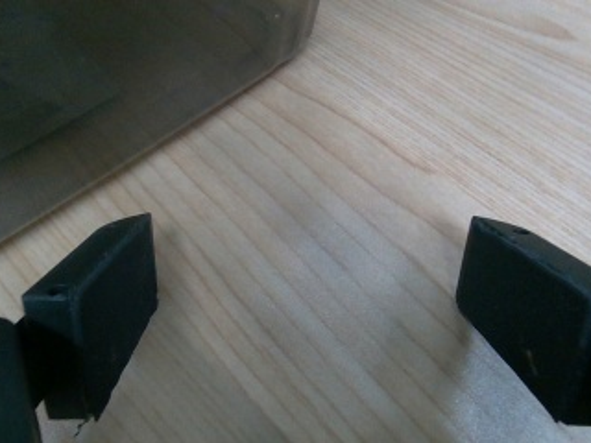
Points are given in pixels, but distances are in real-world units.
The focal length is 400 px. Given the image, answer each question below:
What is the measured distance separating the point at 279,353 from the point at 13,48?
0.083 m

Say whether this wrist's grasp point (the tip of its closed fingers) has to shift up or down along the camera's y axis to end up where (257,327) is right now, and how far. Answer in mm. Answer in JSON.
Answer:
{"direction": "down", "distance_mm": 20}

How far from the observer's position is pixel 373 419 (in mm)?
92

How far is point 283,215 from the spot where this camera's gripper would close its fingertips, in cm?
1.0

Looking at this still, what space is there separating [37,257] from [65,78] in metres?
0.050

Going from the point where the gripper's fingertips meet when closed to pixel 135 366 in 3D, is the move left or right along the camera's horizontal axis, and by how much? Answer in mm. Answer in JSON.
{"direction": "left", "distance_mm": 38}

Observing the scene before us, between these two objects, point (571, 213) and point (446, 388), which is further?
point (571, 213)

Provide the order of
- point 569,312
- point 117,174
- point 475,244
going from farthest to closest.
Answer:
point 117,174 > point 475,244 > point 569,312

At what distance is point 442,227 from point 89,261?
0.092m

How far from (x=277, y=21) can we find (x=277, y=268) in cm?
7.3

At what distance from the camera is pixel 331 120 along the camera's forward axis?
5.24 inches

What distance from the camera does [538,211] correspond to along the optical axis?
0.401ft

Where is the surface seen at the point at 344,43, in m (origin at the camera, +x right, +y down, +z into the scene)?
(0.018, -0.067, 0.152)

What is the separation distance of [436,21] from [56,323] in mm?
168

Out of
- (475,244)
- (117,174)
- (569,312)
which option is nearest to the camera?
(569,312)

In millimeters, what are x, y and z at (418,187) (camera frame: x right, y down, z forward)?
(37, -10, 123)

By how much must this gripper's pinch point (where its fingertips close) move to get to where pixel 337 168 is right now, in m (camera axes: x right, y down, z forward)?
(0.012, -0.023, 0.011)

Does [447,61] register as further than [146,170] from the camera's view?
Yes

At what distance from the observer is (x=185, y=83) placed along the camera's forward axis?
0.358 ft

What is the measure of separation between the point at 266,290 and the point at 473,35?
0.130 m

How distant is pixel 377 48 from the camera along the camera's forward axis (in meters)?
0.152

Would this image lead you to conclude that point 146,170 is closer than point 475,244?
No

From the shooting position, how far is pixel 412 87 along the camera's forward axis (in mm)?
143

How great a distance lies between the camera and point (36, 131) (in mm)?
84

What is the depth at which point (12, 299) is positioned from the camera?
0.097 metres

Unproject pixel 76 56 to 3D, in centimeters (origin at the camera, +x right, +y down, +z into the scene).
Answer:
(-4.4, -3.4, 7.8)

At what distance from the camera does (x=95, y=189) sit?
11.4cm
